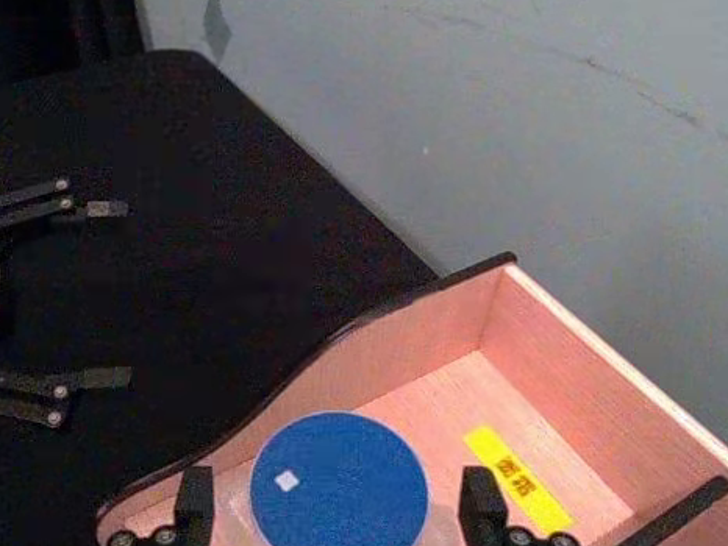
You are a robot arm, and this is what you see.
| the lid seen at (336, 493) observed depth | 17.5 cm |
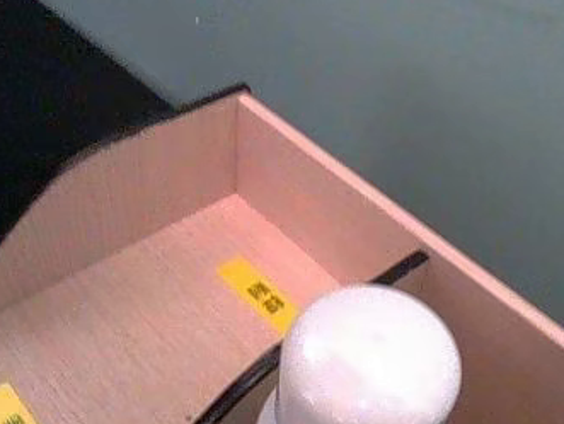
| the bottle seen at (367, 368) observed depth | 12.3 cm |
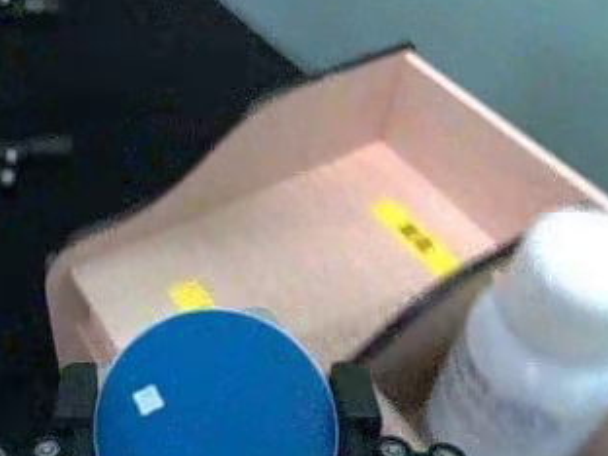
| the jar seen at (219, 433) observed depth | 16.2 cm |
